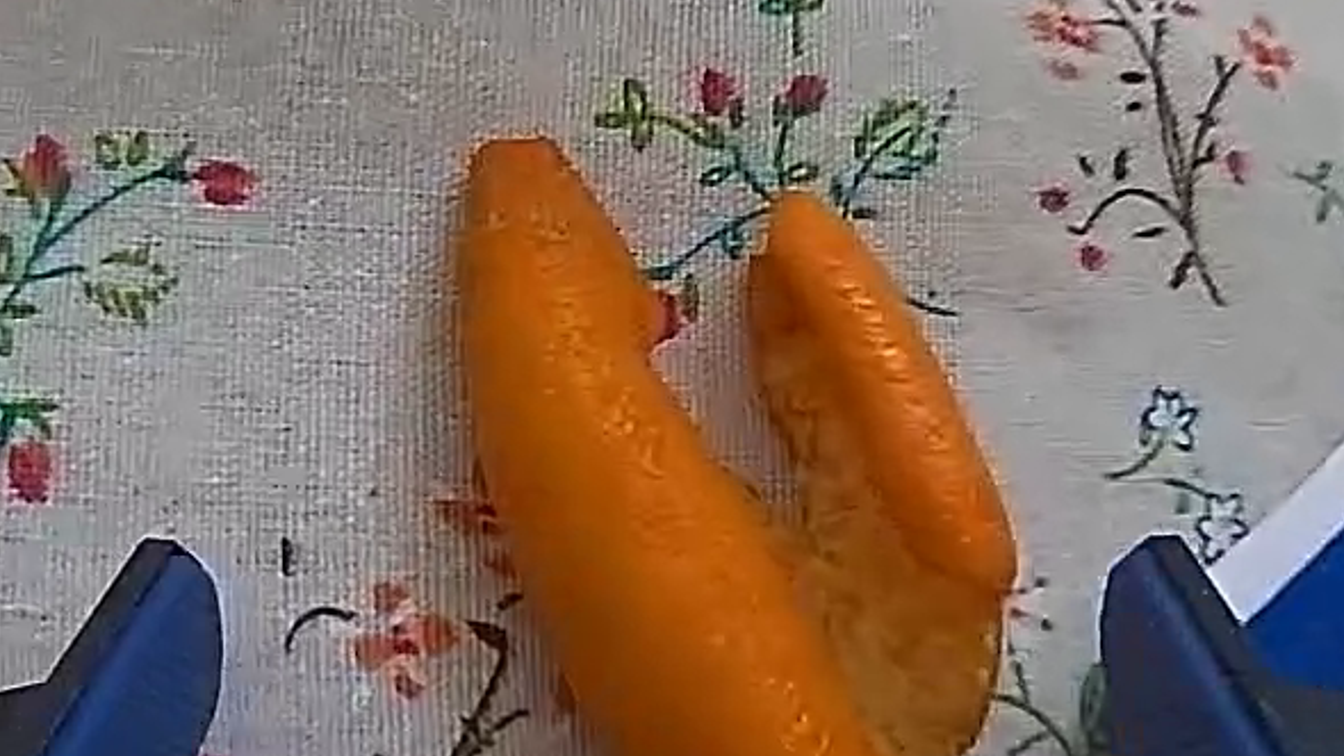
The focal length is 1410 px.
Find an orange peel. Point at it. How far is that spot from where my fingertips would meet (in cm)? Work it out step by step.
Where the fingertips would meet: pixel (669, 573), depth ≈ 13.1 cm
Orange peel: pixel (777, 686), depth ≈ 11.7 cm
Forward = object depth - fingertip depth = 11.7 - 13.1 = -1.4 cm
Right of the fingertips ≈ 0.9 cm
Down from the fingertips ≈ 0.7 cm
Straight-line distance = √(forward² + right² + down²) = √((-1.4)² + 0.9² + 0.7²) = 1.8 cm
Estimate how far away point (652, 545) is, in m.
0.120
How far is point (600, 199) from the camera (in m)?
0.144
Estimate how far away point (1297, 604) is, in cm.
13.6
